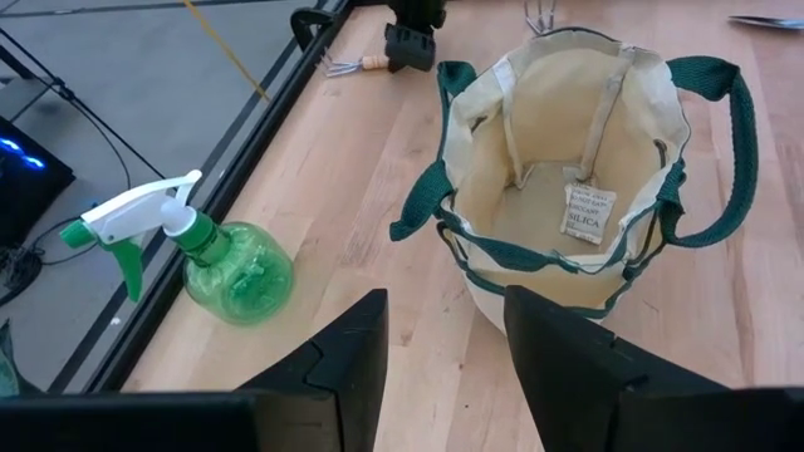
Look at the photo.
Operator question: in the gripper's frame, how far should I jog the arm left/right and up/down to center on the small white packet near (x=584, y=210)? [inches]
5.6 inches right; 1.9 inches down
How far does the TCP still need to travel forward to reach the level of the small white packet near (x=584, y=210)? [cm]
approximately 23.7 centimetres
